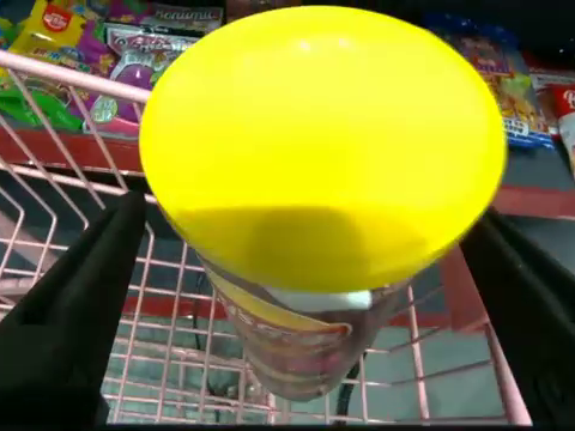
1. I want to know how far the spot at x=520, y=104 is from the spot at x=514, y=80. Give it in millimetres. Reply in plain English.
It comes to 47 millimetres.
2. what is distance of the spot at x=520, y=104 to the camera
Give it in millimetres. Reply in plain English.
524 millimetres or so.
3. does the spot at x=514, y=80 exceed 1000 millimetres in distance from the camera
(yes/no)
No.
